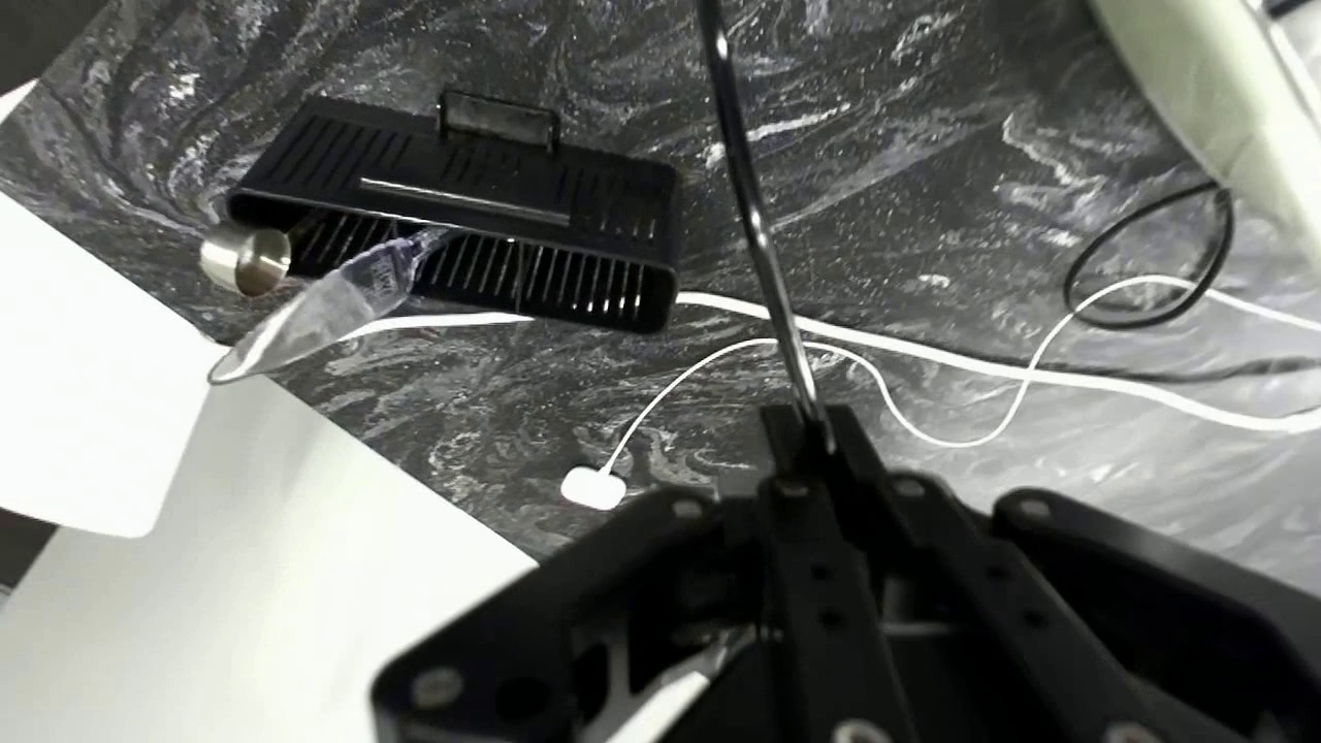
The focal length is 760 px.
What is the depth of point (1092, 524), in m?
0.115
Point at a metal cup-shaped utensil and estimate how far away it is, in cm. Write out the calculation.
Location: (245, 258)
Edge pixels: (239, 294), (253, 228)
Size in the image = sqrt((253 - 239)^2 + (294 - 228)^2) = 67 px
Real size: about 3.8 cm
Depth = focal length * real size / size in the image = 760 * 3.8 / 67 = 43.1 cm
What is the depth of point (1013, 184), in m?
0.533
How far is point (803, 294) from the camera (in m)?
0.606
